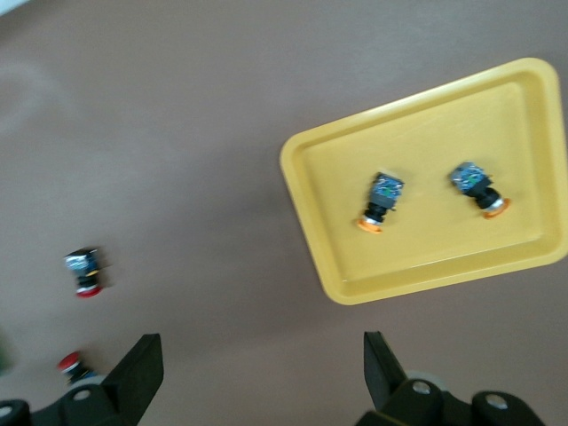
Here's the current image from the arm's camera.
Q1. Looking at this photo, is the spot at (289,296) or the spot at (18,392) farther from where the picture was taken?
A1. The spot at (18,392).

Q2. In this picture, how far from the camera is the spot at (442,187)? Roughly is fine.
A2. Approx. 465 millimeters.

Q3. how far away is the spot at (335,177) from the camera in this shot
Roughly is fine.
A3. Approx. 485 millimeters.

Q4. The spot at (420,106) — depth? Roughly is fine.
A4. Approx. 427 millimeters.

Q5. Could you estimate how far the spot at (74,174) is from the camera? Roughly is fine.
A5. Approx. 550 millimeters.

Q6. Tell me how far into the scene the spot at (215,166) sits, measured from the camera. Roughly is fine.
A6. Approx. 508 millimeters.

